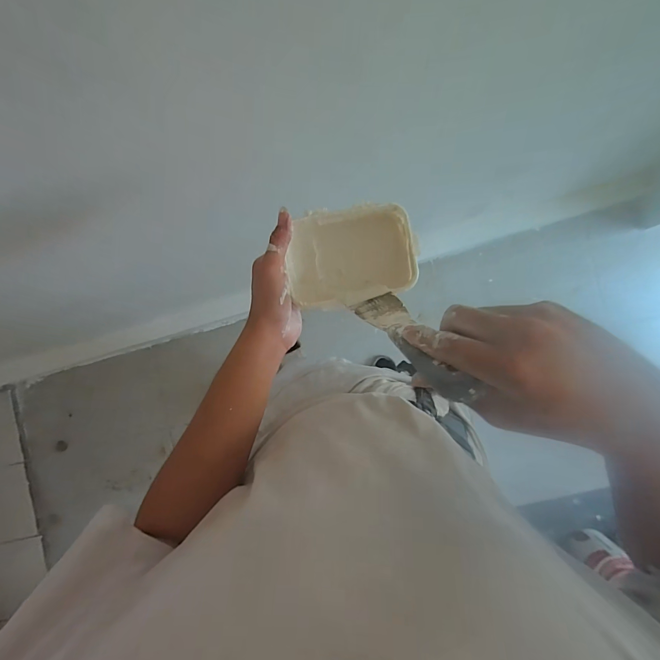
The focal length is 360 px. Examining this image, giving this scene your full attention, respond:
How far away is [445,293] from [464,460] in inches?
50.07

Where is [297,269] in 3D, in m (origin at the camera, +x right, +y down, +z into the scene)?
(-0.036, -0.068, 0.409)

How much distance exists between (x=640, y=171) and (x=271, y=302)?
1.503 metres

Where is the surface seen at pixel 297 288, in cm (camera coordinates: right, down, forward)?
(-3.7, -4.7, 41.1)

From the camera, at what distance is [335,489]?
26.9 centimetres

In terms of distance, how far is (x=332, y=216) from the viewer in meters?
0.391

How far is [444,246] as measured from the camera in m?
1.445

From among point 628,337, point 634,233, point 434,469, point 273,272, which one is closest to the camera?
point 434,469

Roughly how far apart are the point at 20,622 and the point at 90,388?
1.550m

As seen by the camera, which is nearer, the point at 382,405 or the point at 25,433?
the point at 382,405

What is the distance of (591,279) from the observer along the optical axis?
5.023ft

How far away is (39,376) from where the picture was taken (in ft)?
4.927

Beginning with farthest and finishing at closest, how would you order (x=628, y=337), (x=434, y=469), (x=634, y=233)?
(x=628, y=337) → (x=634, y=233) → (x=434, y=469)

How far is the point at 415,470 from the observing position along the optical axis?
0.945 ft

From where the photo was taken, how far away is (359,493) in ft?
0.861

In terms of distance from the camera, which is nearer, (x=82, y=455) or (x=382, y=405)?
(x=382, y=405)

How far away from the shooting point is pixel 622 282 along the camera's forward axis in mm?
1559

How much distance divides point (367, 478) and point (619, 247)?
1.721m

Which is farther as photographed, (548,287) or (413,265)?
(548,287)

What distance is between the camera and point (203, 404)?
14.81 inches

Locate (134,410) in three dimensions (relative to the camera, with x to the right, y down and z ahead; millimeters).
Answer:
(-885, 366, 1650)

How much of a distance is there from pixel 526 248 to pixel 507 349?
1.455 meters

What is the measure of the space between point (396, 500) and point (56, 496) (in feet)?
5.901
